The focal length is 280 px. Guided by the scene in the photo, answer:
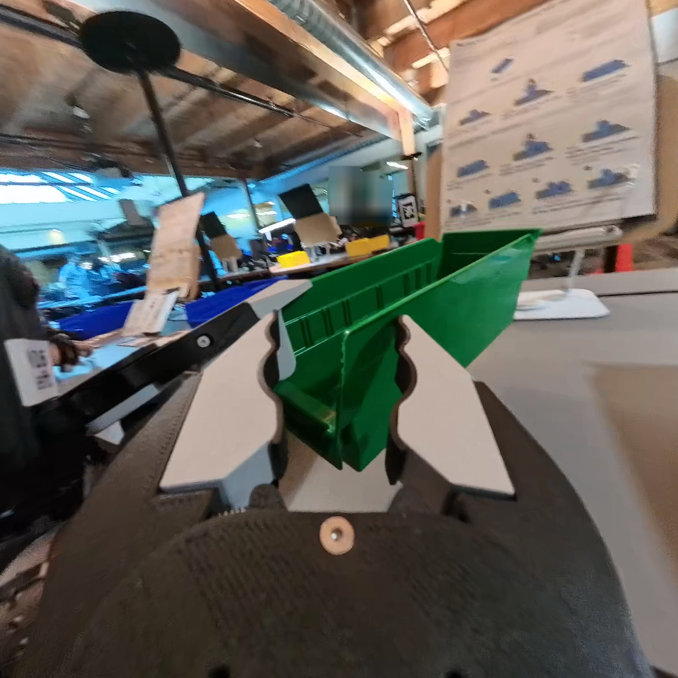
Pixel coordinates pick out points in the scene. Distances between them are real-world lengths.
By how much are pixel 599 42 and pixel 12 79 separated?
5.817 meters

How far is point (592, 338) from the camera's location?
16.36 inches

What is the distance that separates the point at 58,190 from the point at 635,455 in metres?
7.322

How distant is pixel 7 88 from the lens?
3495 mm

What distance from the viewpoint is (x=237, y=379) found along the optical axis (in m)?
0.090

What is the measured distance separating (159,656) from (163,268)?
139.7 cm

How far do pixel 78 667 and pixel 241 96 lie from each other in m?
5.632

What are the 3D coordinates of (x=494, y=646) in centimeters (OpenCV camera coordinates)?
(2.1, 4.2, 3.9)

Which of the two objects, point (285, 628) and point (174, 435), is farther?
point (174, 435)

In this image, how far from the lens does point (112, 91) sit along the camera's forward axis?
405.4 centimetres

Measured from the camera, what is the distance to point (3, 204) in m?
4.308

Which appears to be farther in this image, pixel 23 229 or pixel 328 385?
pixel 23 229

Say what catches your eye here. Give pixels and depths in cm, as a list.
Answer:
- grey table (594, 422): 27.6 cm

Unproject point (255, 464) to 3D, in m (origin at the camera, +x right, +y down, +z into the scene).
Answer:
(-0.020, 0.030, 0.067)

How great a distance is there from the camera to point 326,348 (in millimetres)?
234

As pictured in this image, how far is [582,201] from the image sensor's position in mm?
429

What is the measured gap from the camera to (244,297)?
0.817 meters
